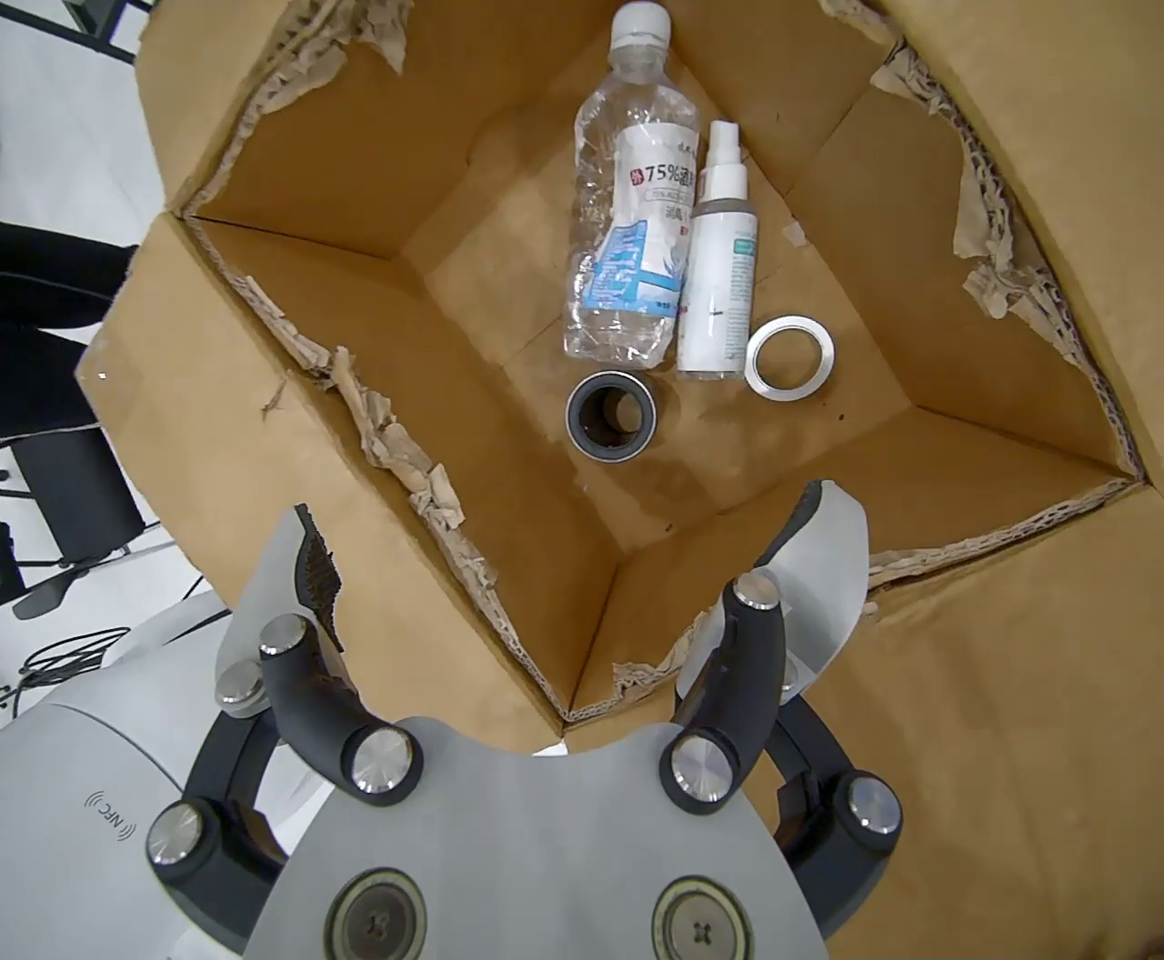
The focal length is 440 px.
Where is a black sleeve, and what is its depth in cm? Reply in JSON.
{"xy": [576, 420], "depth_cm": 24.8}
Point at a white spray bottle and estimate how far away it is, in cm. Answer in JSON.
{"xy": [718, 274], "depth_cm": 23.3}
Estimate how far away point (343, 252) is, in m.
0.271
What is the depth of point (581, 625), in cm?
24.6
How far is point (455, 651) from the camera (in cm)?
20.0
